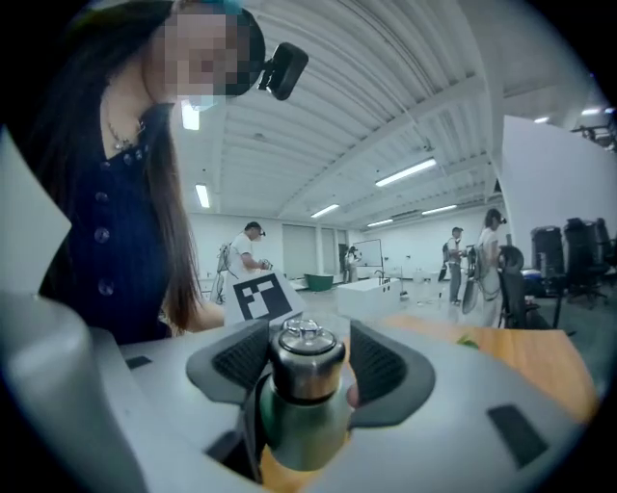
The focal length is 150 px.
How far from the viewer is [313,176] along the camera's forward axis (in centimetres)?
284.9

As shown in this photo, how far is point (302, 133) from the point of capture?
5.561ft

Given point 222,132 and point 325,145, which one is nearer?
point 222,132

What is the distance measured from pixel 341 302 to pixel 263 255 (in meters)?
2.768

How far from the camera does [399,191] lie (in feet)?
10.767

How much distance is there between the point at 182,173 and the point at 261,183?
159.0 centimetres

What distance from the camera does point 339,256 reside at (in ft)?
16.236

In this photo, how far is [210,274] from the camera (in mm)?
3640

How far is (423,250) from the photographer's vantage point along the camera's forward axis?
13.563 feet

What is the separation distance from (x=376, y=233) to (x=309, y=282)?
2913 millimetres

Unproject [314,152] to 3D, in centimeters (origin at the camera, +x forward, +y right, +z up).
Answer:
(211.9, 8.5, 157.4)

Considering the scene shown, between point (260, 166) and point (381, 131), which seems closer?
point (381, 131)

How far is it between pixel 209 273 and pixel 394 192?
5525 millimetres

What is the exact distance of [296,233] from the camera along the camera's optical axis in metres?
4.899

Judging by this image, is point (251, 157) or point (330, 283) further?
point (330, 283)

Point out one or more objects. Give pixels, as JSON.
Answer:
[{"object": "lid", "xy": [308, 363]}]

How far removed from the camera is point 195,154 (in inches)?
67.19

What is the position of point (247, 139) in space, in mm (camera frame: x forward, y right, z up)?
(1670, -874, 1547)
